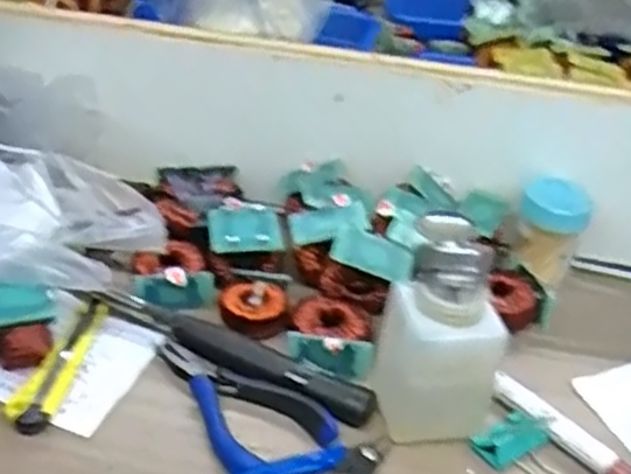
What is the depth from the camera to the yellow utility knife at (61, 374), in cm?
49.6
